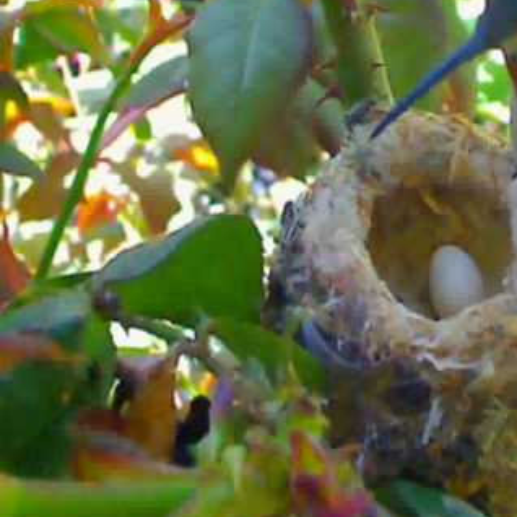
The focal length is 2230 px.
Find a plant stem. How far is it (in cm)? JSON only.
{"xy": [83, 171], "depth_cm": 35.6}
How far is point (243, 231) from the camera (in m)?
0.309
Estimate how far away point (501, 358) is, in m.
0.364
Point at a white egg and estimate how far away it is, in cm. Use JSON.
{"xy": [454, 280], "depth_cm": 40.5}
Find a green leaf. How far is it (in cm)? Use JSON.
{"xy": [246, 69], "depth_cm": 34.3}
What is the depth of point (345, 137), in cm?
39.0
